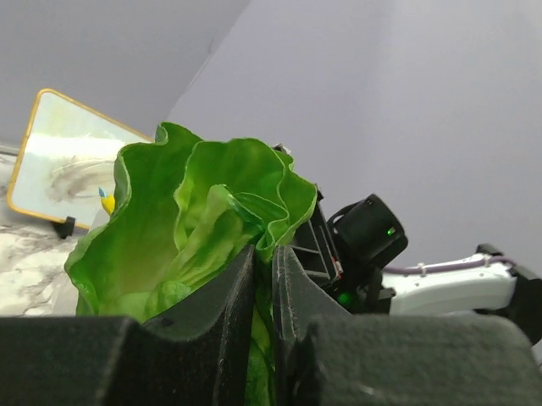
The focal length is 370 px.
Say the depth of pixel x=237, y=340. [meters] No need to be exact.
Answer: 0.09
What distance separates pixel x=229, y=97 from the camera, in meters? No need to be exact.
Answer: 0.96
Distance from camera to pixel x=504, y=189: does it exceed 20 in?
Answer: Yes.
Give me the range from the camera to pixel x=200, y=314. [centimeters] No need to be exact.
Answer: 8
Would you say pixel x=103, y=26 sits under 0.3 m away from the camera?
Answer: No.
